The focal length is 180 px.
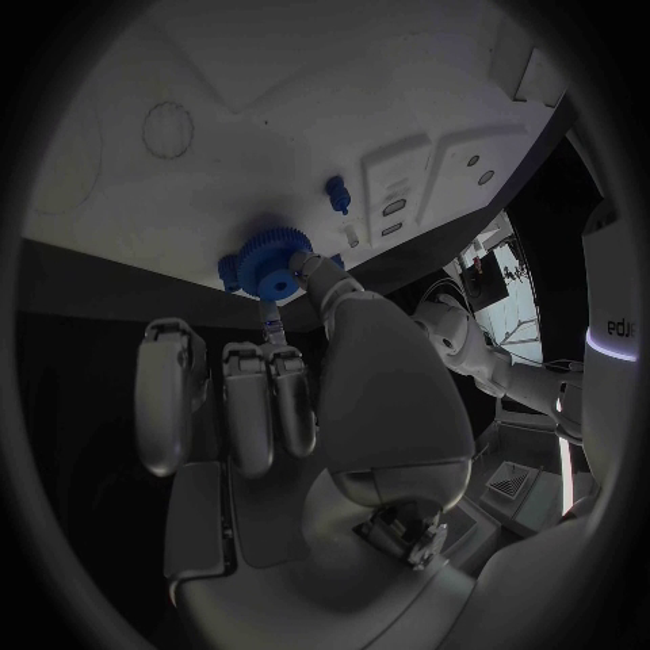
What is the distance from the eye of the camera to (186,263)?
11.7cm

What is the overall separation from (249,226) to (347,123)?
0.083 metres

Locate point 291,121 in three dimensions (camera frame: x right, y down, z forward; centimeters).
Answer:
(-1.3, -7.6, 6.4)

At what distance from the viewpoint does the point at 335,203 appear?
0.111 meters

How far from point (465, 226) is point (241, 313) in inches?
16.19

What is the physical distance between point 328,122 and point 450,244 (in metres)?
0.389

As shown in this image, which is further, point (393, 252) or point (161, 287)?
point (393, 252)

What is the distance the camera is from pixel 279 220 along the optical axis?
0.125 metres

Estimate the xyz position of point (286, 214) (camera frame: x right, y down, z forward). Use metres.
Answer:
(-0.024, -0.065, 0.123)

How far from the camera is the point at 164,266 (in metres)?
0.106

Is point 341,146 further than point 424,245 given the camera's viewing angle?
No

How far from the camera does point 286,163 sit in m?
0.085

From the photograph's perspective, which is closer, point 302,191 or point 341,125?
point 341,125

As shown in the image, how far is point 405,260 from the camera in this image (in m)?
0.326

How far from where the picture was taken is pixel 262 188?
94mm

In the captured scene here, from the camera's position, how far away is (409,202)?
14.2 centimetres

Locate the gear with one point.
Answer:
(267, 262)

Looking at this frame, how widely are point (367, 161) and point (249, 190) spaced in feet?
0.243
